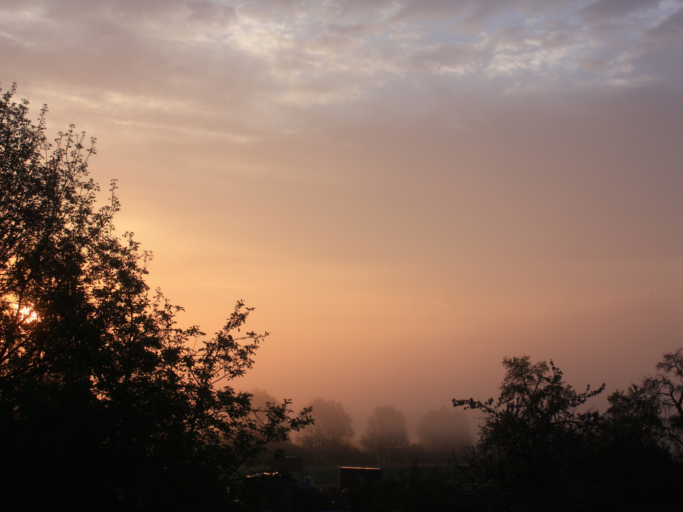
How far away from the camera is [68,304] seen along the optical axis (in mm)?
16389

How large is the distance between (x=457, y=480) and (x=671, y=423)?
35.9 meters

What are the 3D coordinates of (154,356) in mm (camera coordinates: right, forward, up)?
(-4806, 13177, -2585)

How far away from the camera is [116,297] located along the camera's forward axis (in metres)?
16.2

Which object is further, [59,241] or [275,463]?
[59,241]

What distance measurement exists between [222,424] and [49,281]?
8.36 m

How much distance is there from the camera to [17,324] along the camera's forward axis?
18534 mm

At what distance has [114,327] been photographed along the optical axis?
14.4 metres

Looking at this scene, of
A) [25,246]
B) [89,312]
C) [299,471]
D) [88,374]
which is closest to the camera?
[88,374]

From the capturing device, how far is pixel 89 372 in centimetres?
1273

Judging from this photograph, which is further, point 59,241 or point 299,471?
point 299,471

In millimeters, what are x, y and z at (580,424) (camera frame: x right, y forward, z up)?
(7857, 17052, -5557)

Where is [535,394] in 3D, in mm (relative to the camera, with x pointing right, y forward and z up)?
(6688, 17908, -4800)

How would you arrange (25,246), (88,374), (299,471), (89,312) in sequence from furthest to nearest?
1. (299,471)
2. (25,246)
3. (89,312)
4. (88,374)

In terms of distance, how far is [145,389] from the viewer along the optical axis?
12.7m

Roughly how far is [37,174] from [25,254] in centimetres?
389

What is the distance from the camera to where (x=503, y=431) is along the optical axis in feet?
56.8

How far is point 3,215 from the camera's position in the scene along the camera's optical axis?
19.8 meters

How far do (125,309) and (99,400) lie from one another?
347 centimetres

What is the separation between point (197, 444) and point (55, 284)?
7.73 m

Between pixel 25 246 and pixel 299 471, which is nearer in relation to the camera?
pixel 25 246

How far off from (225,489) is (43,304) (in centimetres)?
820

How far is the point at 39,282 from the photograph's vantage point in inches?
709
